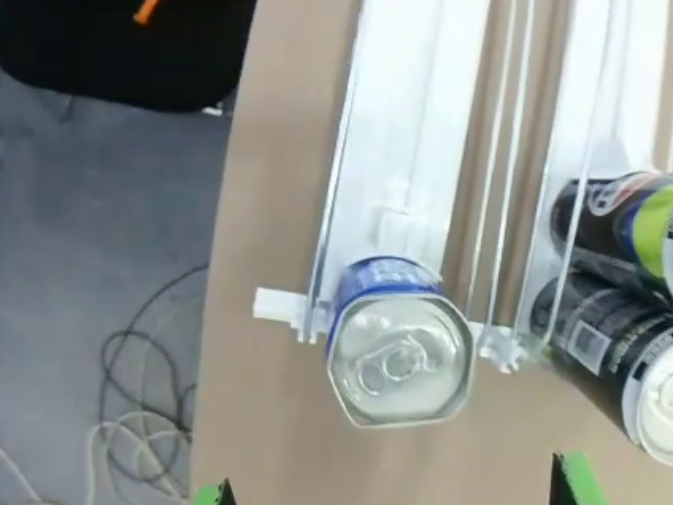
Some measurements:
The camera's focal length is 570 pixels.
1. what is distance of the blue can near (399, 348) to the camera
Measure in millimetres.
The blue can near (399, 348) sits about 182 mm away.
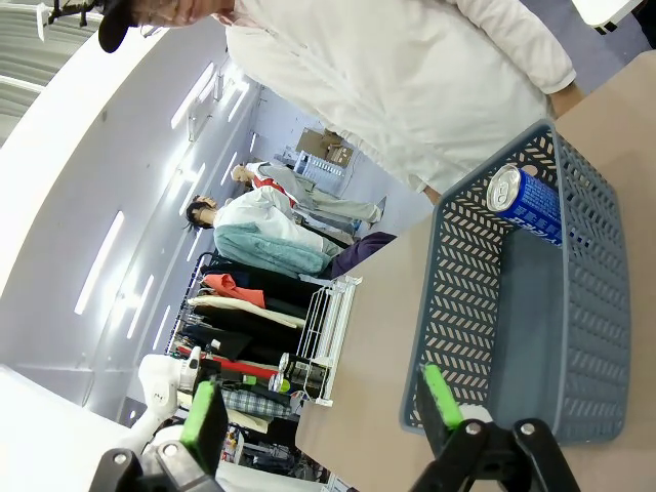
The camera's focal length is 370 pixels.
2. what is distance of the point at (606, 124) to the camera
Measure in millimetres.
The point at (606, 124) sits about 390 mm away.
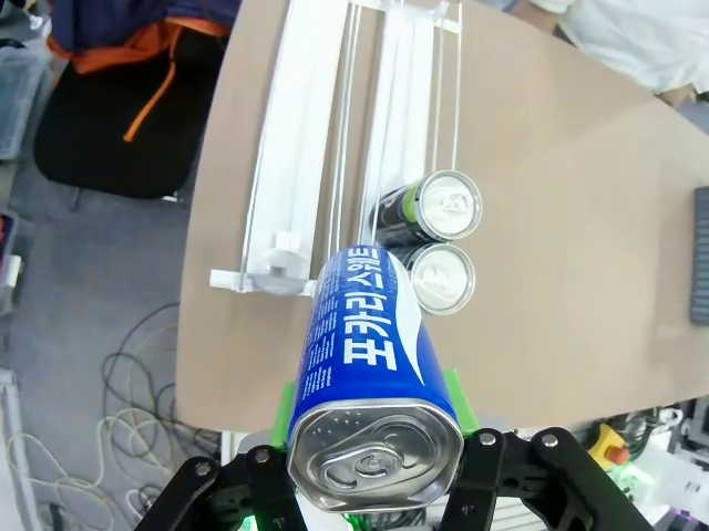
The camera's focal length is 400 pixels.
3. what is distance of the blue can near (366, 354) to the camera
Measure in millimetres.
The blue can near (366, 354) sits about 118 mm away.
